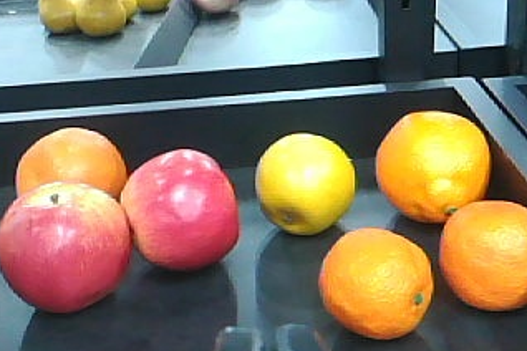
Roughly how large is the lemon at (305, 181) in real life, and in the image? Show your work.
Actual size ≈ 8.3 cm
Opposite edges: (305, 133), (305, 234)
Size in the image = 234 − 133 = 101 px
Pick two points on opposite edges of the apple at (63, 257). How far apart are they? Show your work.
Actual size ≈ 9.6 cm
Opposite edges: (63, 182), (63, 312)
Size in the image = 312 − 182 = 130 px
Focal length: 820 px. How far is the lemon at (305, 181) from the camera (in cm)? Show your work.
Distance from the camera = focal length × actual size / size in the image = 820 × 8.3 / 101 = 67.4 cm
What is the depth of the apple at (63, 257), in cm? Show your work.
Distance from the camera = focal length × actual size / size in the image = 820 × 9.6 / 130 = 60.6 cm
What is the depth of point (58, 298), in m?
0.58
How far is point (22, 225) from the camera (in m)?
0.58
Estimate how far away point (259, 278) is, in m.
0.64
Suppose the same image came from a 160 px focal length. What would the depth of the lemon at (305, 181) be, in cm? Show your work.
Distance from the camera = focal length × actual size / size in the image = 160 × 8.3 / 101 = 13.1 cm
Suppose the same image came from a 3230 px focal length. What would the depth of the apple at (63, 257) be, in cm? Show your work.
Distance from the camera = focal length × actual size / size in the image = 3230 × 9.6 / 130 = 238.5 cm
